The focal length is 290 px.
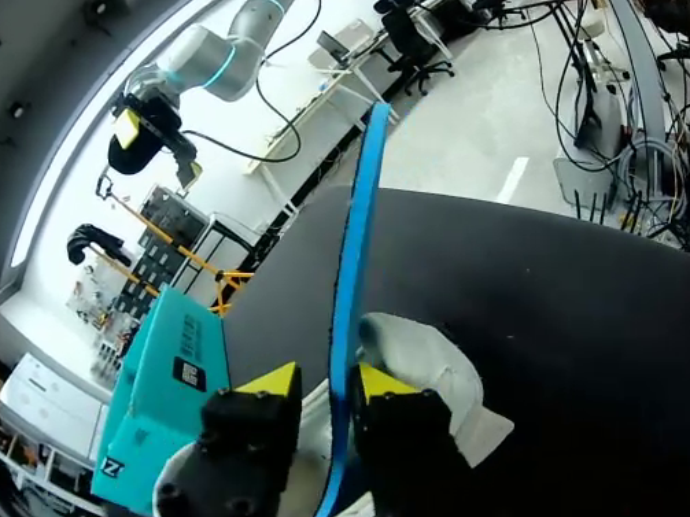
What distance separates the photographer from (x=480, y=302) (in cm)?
21.7

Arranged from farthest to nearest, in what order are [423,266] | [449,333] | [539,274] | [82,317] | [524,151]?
[82,317]
[524,151]
[423,266]
[449,333]
[539,274]

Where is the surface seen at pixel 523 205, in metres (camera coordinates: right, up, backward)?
(0.813, 0.241, -1.118)

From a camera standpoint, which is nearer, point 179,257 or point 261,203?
point 179,257

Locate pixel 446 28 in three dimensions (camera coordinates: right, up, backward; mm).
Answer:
(1532, 3311, -2984)

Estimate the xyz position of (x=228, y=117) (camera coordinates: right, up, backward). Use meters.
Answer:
(-1.182, 1.469, -2.553)

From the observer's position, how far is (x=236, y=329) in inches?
20.92

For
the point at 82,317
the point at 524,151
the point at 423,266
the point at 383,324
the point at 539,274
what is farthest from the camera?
the point at 82,317

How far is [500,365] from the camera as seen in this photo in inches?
6.88

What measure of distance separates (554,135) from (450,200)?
1.428 metres

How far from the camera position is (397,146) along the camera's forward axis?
2.369 metres

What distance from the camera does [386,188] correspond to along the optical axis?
0.443m

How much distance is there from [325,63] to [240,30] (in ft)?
9.865

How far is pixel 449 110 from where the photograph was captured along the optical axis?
2086mm

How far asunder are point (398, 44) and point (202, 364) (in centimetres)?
310.8

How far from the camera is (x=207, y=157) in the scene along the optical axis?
101.34 inches

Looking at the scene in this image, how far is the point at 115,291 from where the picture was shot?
7.990ft

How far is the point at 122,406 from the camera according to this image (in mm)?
435

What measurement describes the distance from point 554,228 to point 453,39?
4548 millimetres

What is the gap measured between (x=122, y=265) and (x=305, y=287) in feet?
8.174

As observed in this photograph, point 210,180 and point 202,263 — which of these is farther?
point 210,180

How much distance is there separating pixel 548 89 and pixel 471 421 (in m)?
2.144

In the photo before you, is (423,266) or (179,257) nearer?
(423,266)
